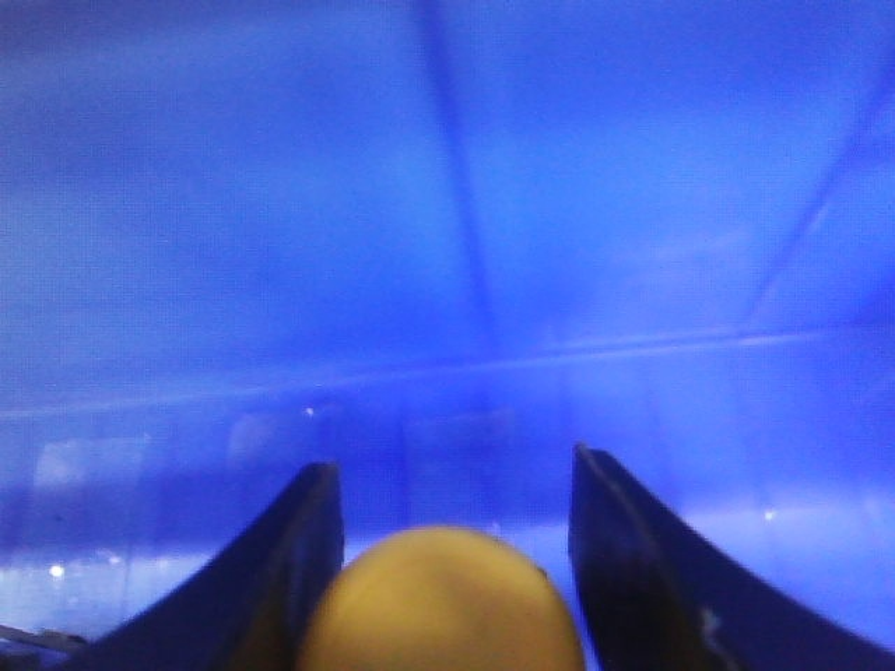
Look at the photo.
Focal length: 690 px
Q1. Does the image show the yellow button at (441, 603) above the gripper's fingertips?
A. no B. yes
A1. A

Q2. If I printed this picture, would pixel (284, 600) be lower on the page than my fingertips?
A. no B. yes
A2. B

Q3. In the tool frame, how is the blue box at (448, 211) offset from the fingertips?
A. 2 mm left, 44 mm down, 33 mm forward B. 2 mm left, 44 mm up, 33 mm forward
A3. B

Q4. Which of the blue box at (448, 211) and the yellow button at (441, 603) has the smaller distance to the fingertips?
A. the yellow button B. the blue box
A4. A

